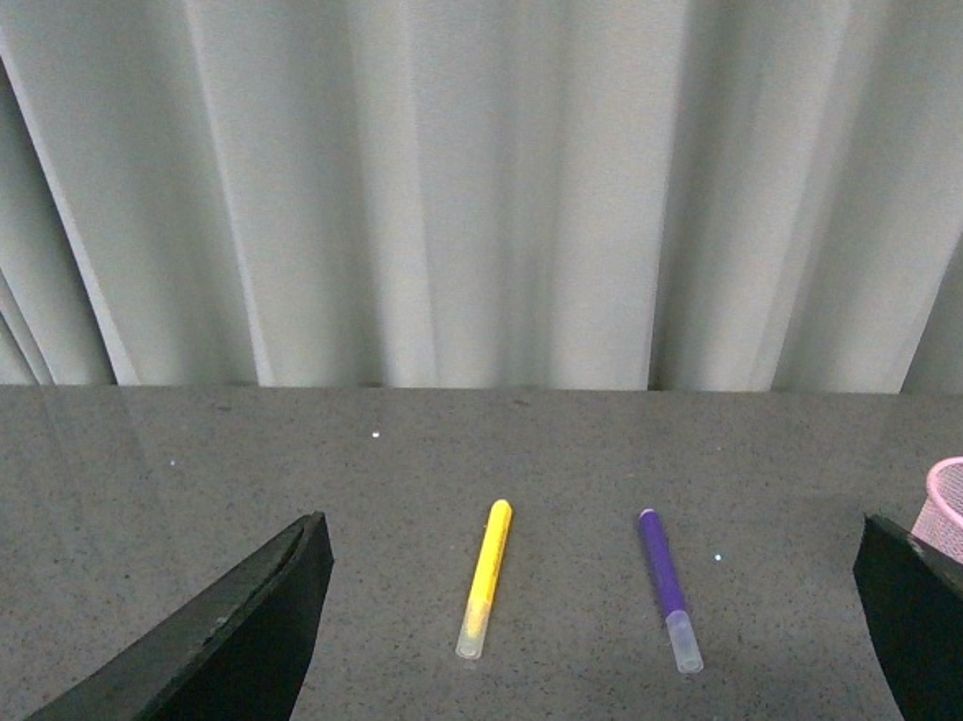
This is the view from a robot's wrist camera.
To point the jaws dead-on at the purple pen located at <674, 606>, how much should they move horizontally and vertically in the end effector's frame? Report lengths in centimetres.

9 right, 25 down

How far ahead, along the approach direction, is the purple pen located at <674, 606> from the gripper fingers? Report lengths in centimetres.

22

